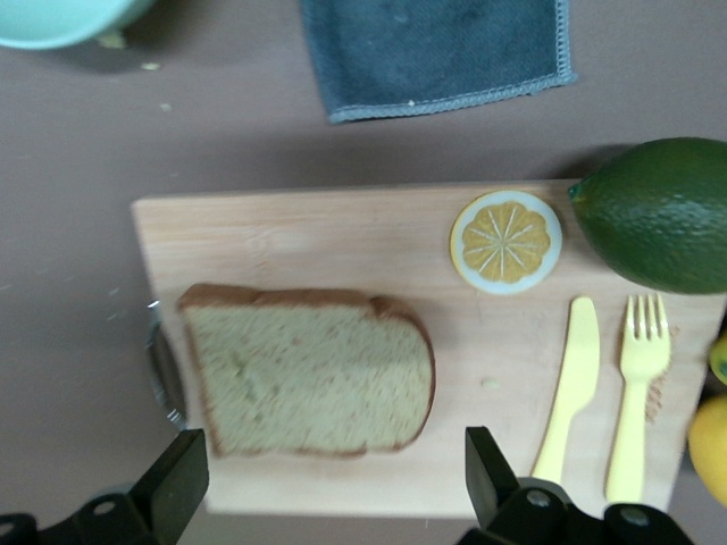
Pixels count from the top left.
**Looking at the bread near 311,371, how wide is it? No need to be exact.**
0.14 metres, roughly.

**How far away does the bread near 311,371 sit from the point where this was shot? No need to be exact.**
Approximately 0.26 metres.

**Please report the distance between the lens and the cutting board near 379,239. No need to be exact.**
Maybe 0.24 metres.

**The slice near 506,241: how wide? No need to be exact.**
Something like 0.06 metres.

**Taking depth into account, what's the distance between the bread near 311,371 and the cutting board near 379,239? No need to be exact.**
That's roughly 0.09 metres.

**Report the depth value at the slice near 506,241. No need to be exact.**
Maybe 0.23 metres.

